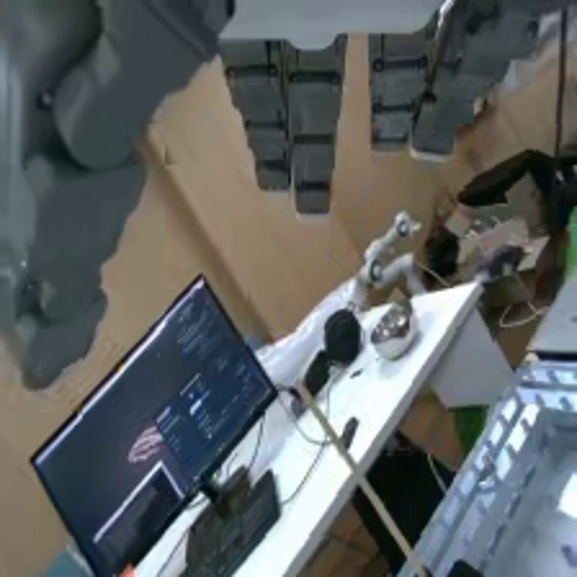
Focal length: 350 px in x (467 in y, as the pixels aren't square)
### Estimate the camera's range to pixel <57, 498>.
Its depth is about 0.860m.

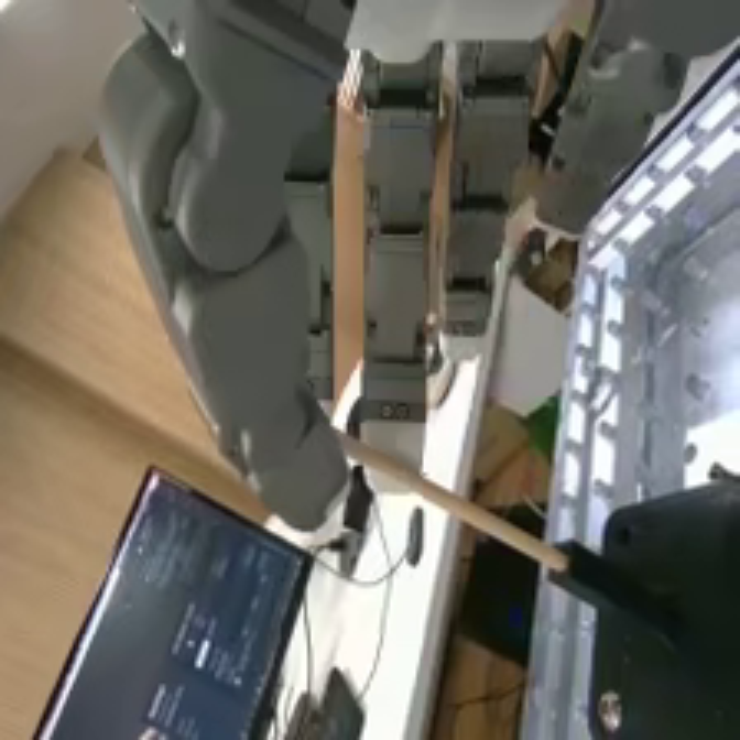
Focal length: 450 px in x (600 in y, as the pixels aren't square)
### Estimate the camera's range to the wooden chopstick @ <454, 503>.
Its depth is about 0.168m.

